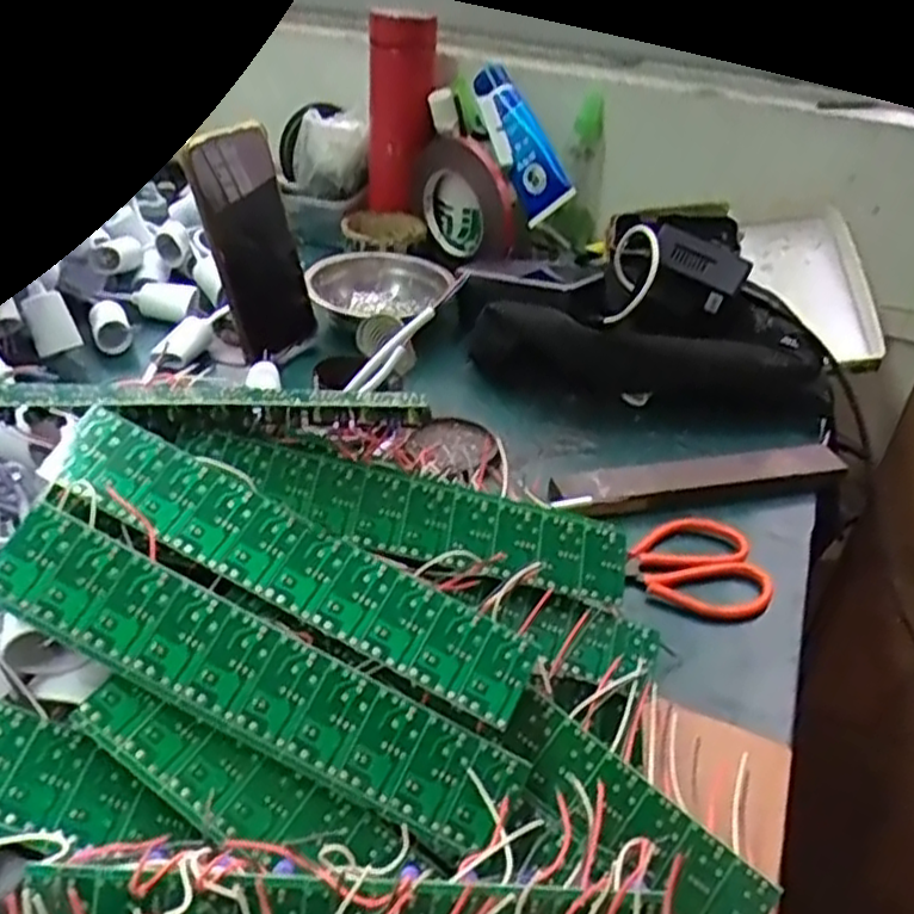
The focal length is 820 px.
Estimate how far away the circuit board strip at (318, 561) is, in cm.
31.7
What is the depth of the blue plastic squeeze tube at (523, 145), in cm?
74.5
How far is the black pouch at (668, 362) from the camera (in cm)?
62.2
